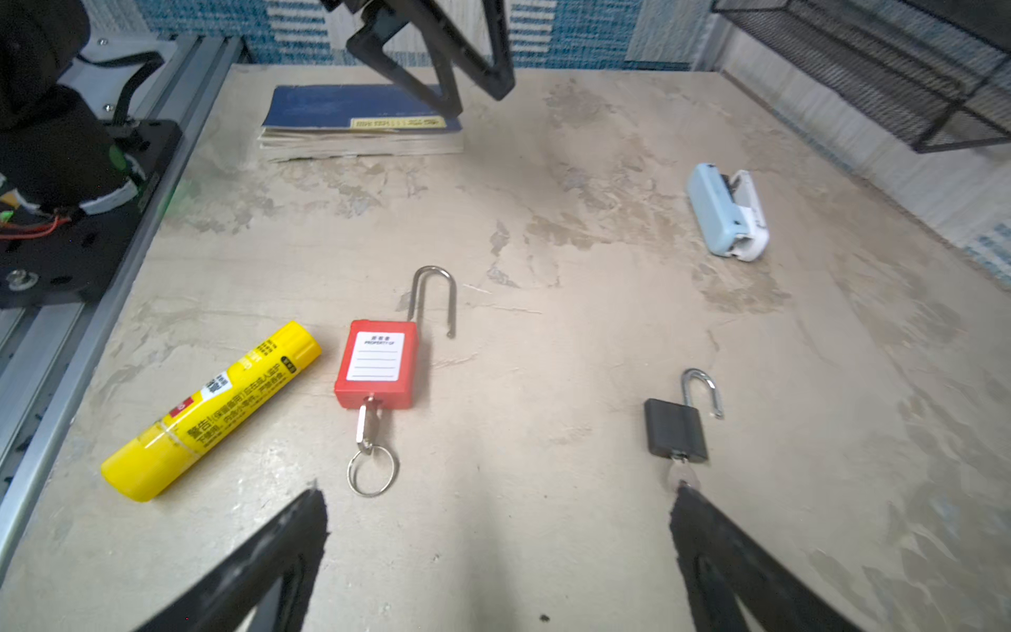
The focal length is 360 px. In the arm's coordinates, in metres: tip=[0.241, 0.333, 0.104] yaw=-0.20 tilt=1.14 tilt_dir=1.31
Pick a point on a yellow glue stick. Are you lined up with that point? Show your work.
Yellow glue stick: at (170, 446)
Going straight down, the gripper lands at: (471, 559)
Error right in the picture ≈ -0.140 m
Error up in the picture ≈ 0.038 m
Picture right, in the arm's axes = (cos(yaw), sin(yaw)) = (cos(-0.20), sin(-0.20)) = (0.980, -0.199)
Picture up, in the arm's axes = (-sin(yaw), cos(yaw)) = (0.199, 0.980)
Move = error right · picture right + error up · picture up = -0.140 · (0.980, -0.199) + 0.038 · (0.199, 0.980) = (-0.130, 0.065) m
New position = tip + move = (0.241, 0.333) + (-0.130, 0.065) = (0.111, 0.398) m
Distance to move = √((-0.130)² + 0.065²) = 0.145 m
Lined up (within 0.02 m)? 0.145 ≥ 0.02, so no
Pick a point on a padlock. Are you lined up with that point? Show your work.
Padlock: at (675, 437)
Going straight down, the gripper lands at: (471, 559)
Error right in the picture ≈ 0.111 m
Error up in the picture ≈ 0.052 m
Picture right, in the arm's axes = (cos(yaw), sin(yaw)) = (cos(-0.20), sin(-0.20)) = (0.980, -0.199)
Picture up, in the arm's axes = (-sin(yaw), cos(yaw)) = (0.199, 0.980)
Move = error right · picture right + error up · picture up = 0.111 · (0.980, -0.199) + 0.052 · (0.199, 0.980) = (0.119, 0.029) m
New position = tip + move = (0.241, 0.333) + (0.119, 0.029) = (0.360, 0.362) m
Distance to move = √(0.119² + 0.029²) = 0.122 m
Lined up (within 0.02 m)? 0.122 ≥ 0.02, so no
